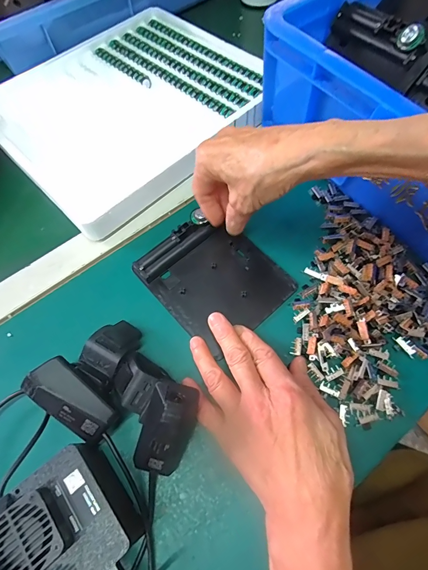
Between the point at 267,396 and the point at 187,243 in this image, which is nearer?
the point at 267,396

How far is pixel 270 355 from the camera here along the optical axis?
0.253 m

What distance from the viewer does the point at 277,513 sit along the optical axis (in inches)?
8.30

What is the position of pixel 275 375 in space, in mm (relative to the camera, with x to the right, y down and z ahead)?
(46, 68, 240)

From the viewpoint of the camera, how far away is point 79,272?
337 mm

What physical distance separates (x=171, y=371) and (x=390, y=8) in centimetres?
45.2

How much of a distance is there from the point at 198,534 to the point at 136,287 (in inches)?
8.24

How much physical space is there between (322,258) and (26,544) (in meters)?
0.308

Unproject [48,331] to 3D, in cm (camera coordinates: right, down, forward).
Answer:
(-15.7, 4.4, 30.4)

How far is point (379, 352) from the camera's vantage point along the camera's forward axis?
0.903ft

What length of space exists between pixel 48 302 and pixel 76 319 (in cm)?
4.0

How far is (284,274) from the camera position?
1.040 ft

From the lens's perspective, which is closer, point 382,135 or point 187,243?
point 382,135

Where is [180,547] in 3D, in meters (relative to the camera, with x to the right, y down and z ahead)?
(-0.024, 0.187, 0.228)

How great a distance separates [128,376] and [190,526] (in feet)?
0.382

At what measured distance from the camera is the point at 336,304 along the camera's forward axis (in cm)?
29.2

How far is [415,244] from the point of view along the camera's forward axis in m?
0.321

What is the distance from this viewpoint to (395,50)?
0.978 ft

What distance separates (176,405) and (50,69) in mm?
497

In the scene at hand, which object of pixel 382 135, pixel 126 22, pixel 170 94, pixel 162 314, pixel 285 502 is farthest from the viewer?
pixel 126 22

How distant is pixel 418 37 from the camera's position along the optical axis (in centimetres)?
28.3

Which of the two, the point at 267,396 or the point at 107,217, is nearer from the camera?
the point at 267,396

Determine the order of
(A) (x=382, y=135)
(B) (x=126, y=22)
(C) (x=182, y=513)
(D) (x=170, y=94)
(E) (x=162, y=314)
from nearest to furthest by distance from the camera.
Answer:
(A) (x=382, y=135) → (C) (x=182, y=513) → (E) (x=162, y=314) → (D) (x=170, y=94) → (B) (x=126, y=22)
